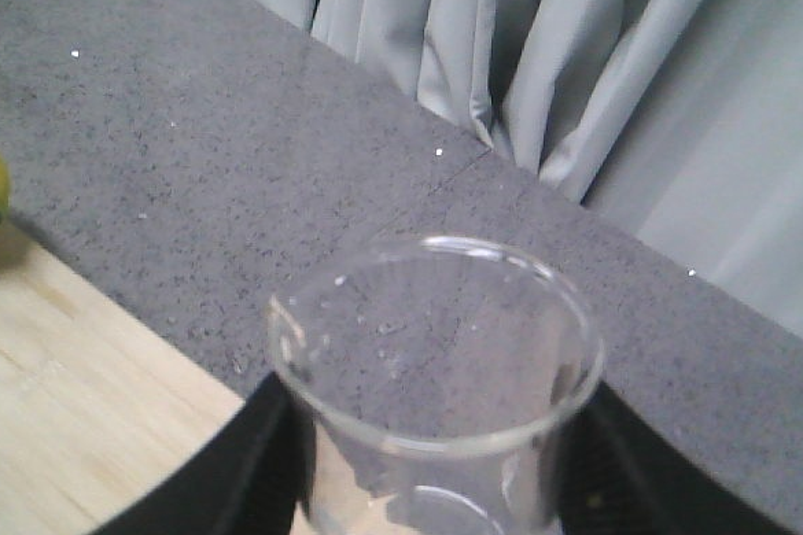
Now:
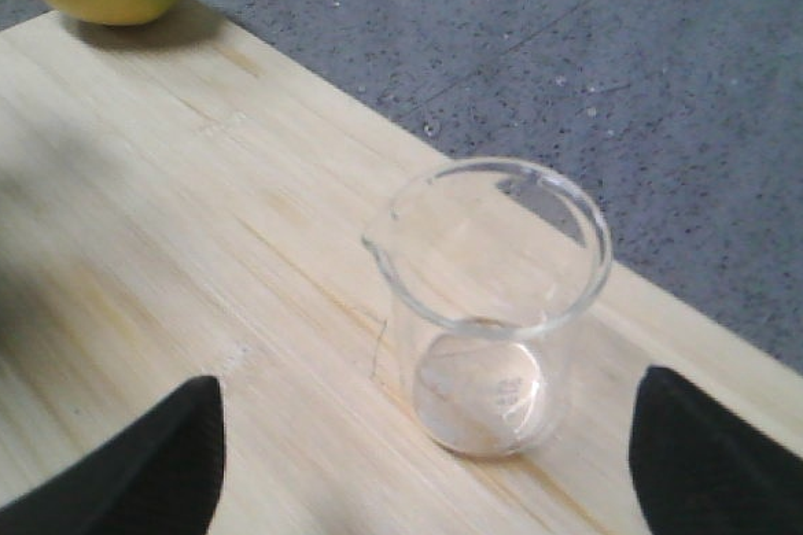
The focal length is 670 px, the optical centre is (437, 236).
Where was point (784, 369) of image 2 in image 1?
out of view
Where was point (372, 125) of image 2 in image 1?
[192, 378]
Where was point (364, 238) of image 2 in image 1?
hidden
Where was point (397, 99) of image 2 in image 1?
[207, 332]
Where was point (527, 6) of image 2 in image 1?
[321, 236]
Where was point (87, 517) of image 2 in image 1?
on the gripper
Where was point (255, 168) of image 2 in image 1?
[76, 429]
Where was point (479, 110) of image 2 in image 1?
hidden
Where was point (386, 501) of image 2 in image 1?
out of view
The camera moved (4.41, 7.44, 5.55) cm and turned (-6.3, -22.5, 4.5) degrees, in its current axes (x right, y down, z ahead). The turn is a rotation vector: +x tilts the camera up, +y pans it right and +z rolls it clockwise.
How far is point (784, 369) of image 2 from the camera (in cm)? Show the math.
Same point in image 1: out of view, so can't triangulate
Depth by eye ≈ 18.7 cm
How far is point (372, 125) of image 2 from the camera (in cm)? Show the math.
Same point in image 1: (192, 378)
Lens distortion: small
Corrected for the turn = (192, 378) rotated by (6.3, 22.5, -4.5) degrees = (475, 303)
Shift in y = 303 - 125 = 178 px
Pixels from centre = 303 - 236 = 67 px
Depth = (focal length · move down - pixels from centre · move ahead) / shift = (670 · 7.44 - 67 · 5.55) / 178 = (4984.8 - 371.85) / 178 = 4612.95 / 178 = 25.9 cm
